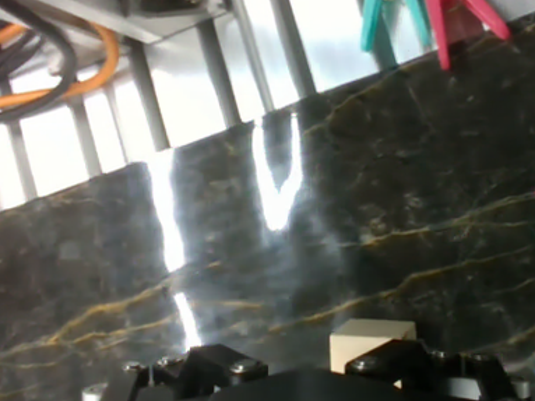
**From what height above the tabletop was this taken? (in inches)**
11.1

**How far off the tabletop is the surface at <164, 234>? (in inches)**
0.0

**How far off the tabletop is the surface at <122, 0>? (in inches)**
1.4

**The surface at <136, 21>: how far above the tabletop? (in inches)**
1.2

